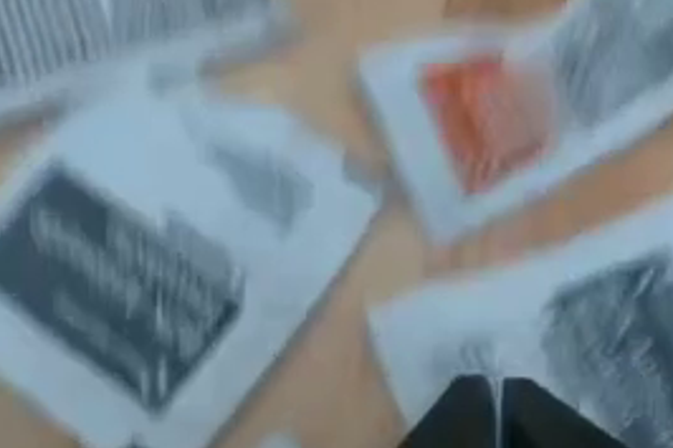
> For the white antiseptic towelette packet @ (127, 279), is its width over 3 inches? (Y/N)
N
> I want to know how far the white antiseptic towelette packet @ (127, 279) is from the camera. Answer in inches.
Relative to the camera, the white antiseptic towelette packet @ (127, 279) sits at a depth of 4.8 inches.
